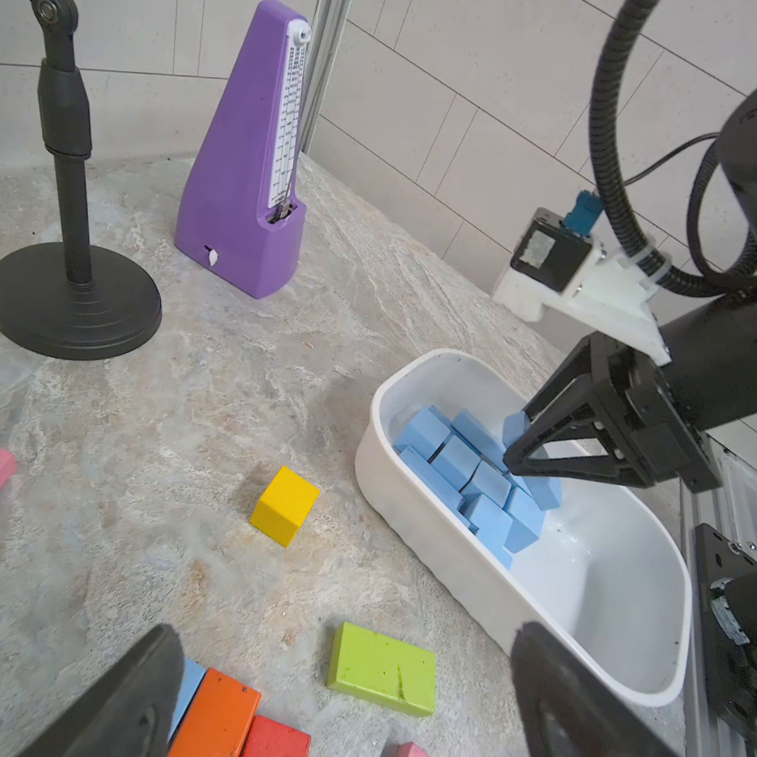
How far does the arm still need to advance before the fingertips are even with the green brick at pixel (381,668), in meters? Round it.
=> Roughly 0.08 m.
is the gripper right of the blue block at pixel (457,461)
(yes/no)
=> No.
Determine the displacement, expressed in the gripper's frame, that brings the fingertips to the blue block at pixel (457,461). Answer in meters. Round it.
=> Right by 0.08 m; down by 0.10 m; forward by 0.20 m.
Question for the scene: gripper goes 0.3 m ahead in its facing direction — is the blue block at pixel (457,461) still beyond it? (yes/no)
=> No.
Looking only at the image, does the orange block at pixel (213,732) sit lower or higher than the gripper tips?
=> Lower.
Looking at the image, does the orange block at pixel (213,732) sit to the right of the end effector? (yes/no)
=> No.
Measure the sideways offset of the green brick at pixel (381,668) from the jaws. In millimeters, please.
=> Right by 17 mm.
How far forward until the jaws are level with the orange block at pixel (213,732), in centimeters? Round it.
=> Roughly 4 cm.
